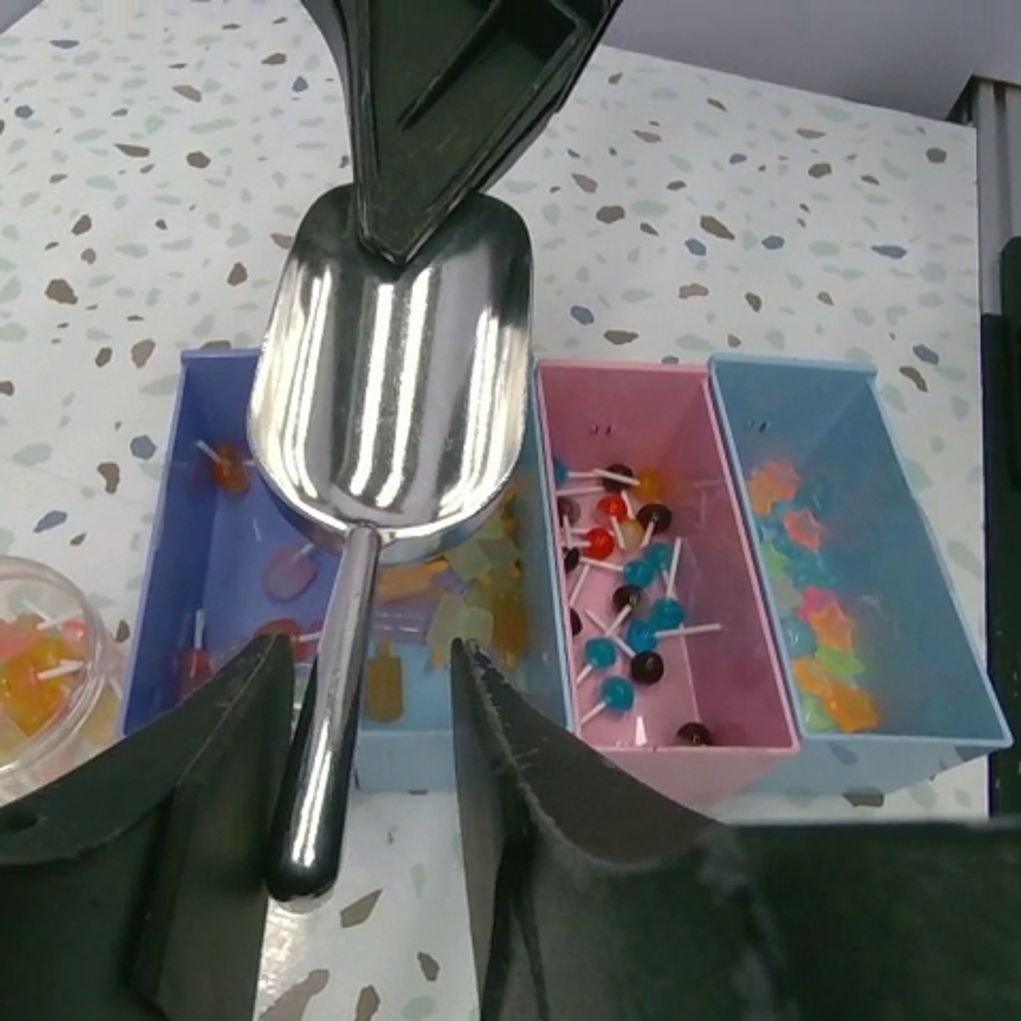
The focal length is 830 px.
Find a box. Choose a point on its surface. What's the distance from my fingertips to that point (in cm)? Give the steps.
Where the fingertips would meet: at (369, 654), depth ~ 14.8 cm
Box: at (819, 477), depth ~ 39.2 cm
Ahead = object depth - fingertip depth = 39.2 - 14.8 = 24.4 cm
Right of the fingertips ~ 20.0 cm
Down from the fingertips ~ -4.3 cm
Total distance = sqrt(ahead**2 + right**2 + down**2) = sqrt(24.4**2 + 20.0**2 + (-4.3)**2) = 31.8 cm
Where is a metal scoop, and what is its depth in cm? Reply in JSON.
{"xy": [386, 426], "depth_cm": 18.3}
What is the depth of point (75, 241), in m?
0.49
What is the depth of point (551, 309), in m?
0.48
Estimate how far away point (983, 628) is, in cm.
37.6
